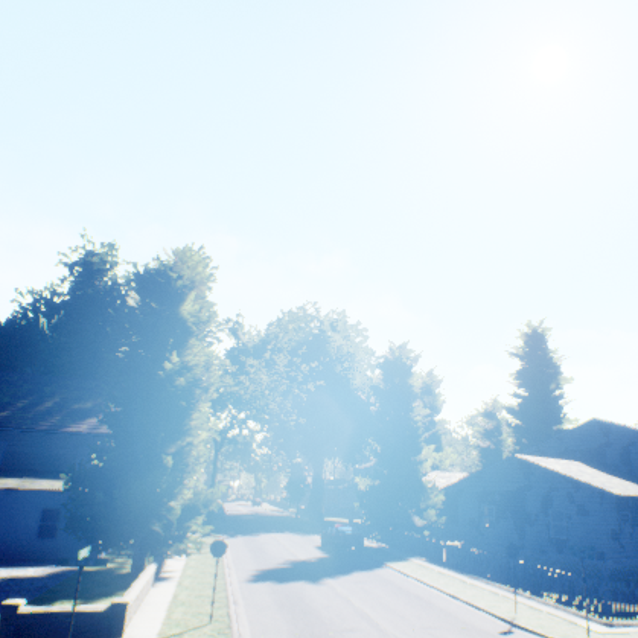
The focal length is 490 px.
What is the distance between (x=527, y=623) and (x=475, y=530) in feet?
56.4

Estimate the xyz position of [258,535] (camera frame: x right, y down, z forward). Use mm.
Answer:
(-5147, 19050, 41738)

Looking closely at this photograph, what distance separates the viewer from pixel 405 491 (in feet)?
114

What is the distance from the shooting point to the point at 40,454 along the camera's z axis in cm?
3158

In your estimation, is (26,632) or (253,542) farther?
(253,542)

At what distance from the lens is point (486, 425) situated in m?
66.7

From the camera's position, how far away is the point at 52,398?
3523 centimetres

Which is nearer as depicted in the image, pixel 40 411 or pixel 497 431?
pixel 40 411

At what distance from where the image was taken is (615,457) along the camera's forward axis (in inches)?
1312

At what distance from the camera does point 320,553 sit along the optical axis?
30932mm

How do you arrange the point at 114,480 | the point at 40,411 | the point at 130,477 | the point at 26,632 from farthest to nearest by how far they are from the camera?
the point at 40,411 → the point at 114,480 → the point at 130,477 → the point at 26,632

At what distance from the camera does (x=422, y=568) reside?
25.1 metres

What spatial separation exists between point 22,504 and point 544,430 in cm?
4998

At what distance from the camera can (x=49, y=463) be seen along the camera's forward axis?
103 feet

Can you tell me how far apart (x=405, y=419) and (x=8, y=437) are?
85.7 ft

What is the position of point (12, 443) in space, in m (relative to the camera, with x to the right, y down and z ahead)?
(-18.73, 7.96, 31.49)

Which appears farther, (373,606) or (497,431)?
(497,431)

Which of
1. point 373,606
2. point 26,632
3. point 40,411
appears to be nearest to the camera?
point 26,632

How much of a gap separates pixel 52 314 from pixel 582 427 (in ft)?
159

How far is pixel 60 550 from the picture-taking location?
25779 mm

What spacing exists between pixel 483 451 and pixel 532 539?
131 feet

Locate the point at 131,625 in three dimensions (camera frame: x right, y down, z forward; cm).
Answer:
(-526, 877, 1376)

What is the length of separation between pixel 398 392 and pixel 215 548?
24.3 meters
